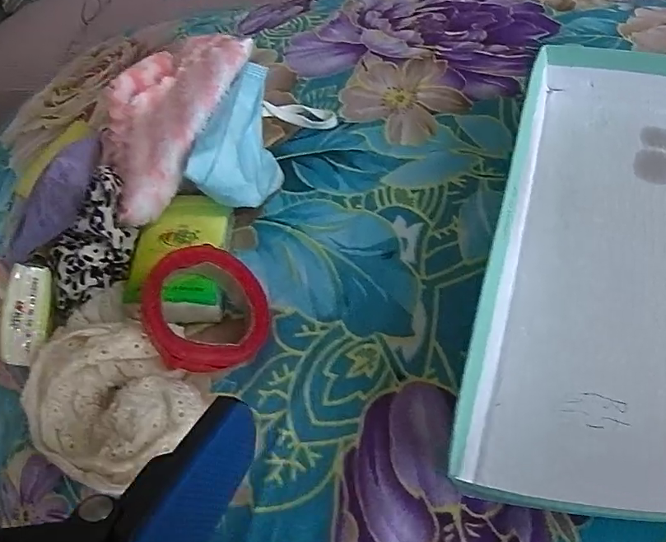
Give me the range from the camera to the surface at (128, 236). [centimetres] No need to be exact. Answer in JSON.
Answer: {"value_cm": 23}
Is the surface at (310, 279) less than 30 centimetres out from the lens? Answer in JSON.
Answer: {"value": true}
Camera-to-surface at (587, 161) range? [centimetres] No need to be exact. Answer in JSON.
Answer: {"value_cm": 22}
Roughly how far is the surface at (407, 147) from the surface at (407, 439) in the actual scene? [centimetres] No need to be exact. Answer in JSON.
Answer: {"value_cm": 16}
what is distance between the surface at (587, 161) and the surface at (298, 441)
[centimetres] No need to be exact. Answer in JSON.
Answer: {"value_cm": 19}
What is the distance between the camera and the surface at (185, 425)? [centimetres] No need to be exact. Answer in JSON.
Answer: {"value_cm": 19}
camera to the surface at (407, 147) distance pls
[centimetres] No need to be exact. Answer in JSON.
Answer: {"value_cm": 27}
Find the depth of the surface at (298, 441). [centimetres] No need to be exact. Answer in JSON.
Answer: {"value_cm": 20}
